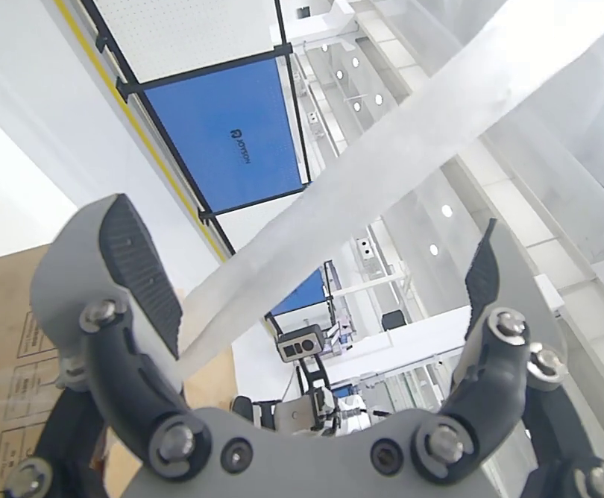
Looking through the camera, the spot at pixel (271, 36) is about 216.9 cm away.
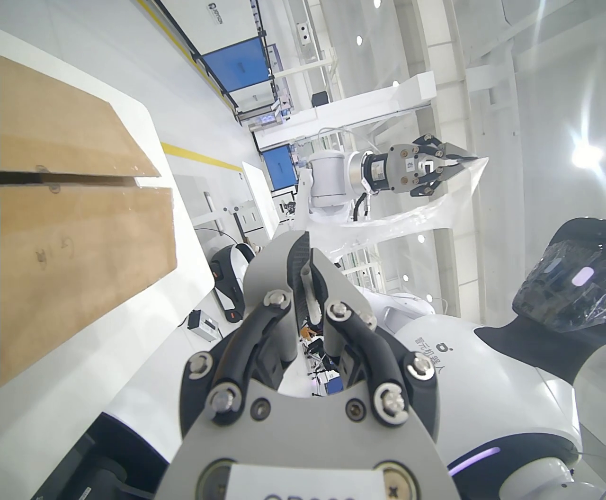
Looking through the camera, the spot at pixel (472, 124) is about 491.2 cm away.
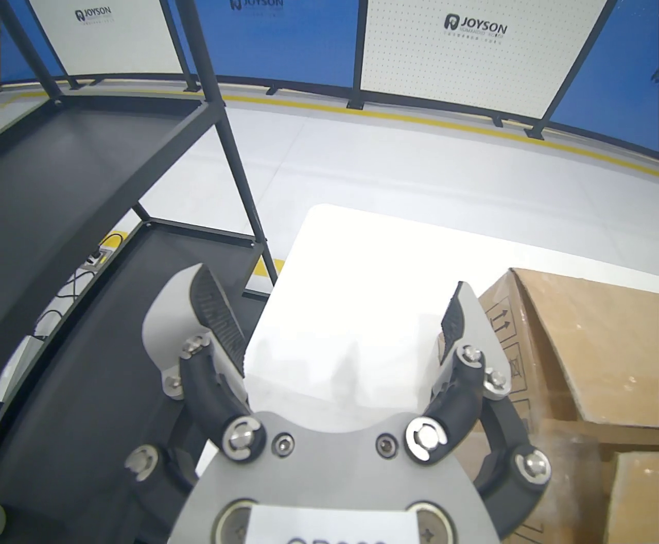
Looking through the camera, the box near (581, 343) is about 14.8 cm away.
